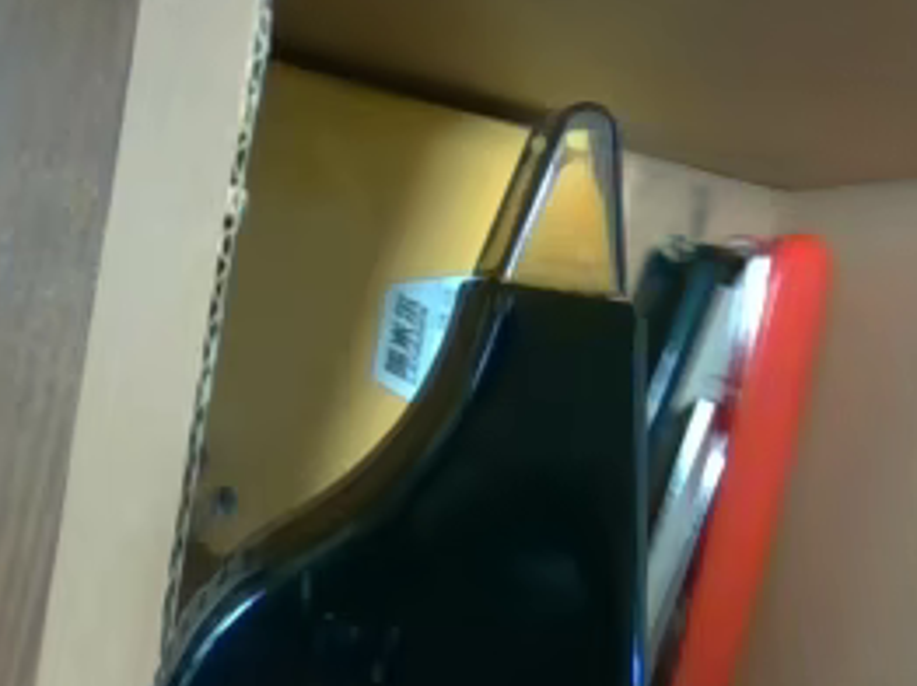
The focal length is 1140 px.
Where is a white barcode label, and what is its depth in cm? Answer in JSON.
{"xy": [414, 302], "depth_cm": 19.0}
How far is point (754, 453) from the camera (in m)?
0.208
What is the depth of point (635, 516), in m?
0.082
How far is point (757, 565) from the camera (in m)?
0.212
